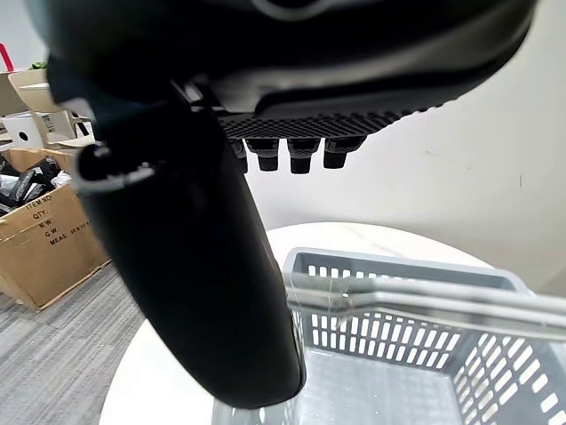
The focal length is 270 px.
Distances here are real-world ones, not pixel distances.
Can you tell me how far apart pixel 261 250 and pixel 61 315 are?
1.32m

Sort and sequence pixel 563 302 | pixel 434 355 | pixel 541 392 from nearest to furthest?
pixel 563 302, pixel 541 392, pixel 434 355

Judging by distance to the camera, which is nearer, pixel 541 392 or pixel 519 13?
pixel 519 13

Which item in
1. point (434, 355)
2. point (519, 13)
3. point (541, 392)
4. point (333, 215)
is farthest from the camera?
point (333, 215)

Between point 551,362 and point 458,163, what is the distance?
467 mm

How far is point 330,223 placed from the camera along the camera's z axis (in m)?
0.76

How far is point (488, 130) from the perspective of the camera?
562mm

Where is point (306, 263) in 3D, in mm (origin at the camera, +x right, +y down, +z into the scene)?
(30, 65, 339)

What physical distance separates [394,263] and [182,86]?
0.31 meters

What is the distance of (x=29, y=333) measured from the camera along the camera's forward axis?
3.085ft

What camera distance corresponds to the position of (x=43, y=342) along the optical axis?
906 mm

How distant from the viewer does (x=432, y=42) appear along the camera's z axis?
0.159 ft

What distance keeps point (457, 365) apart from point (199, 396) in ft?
1.20

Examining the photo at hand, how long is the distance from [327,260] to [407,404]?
0.751ft

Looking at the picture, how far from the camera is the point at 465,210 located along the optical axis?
0.65 m

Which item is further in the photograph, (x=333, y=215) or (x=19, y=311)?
(x=19, y=311)

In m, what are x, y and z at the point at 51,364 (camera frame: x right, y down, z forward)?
(-0.747, 0.491, 0.839)

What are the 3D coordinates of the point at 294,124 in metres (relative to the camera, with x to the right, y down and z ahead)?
(0.003, -0.026, 0.080)

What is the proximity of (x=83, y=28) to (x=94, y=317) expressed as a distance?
1.24 m

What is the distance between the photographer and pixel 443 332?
353mm

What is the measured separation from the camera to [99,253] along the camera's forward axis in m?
1.11

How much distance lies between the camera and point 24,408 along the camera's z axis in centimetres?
73.2

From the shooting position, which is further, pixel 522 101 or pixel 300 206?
pixel 300 206
